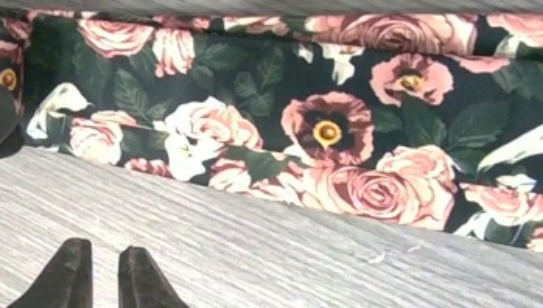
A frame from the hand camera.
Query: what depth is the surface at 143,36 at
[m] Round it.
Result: 0.19 m
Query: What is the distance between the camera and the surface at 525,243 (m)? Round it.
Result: 0.19 m
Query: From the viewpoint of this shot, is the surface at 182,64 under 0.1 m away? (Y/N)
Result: N
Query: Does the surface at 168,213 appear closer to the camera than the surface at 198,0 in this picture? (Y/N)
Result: N
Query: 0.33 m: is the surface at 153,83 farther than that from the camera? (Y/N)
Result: N
